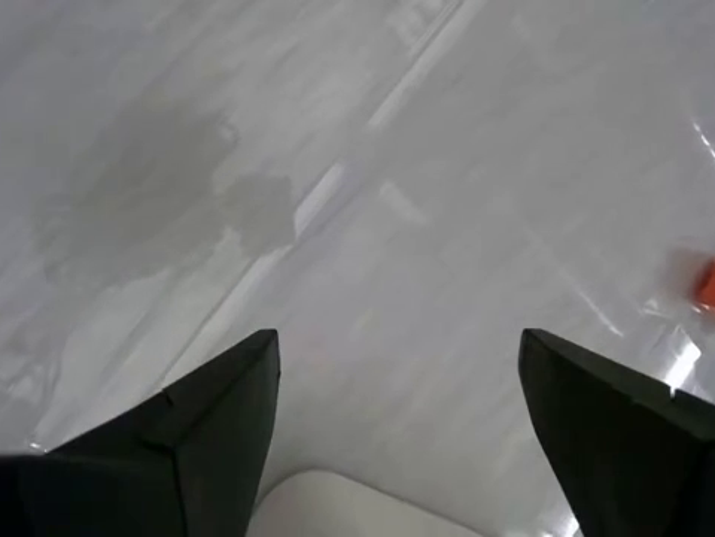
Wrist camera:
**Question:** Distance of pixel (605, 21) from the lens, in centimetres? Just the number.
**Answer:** 23.1

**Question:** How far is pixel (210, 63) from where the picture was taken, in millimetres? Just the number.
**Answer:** 171

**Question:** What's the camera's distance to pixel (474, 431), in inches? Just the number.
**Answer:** 10.3

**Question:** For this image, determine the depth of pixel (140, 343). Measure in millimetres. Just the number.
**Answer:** 185

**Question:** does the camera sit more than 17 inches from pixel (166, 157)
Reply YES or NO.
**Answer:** NO

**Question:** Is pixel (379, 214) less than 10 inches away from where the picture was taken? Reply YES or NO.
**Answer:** YES

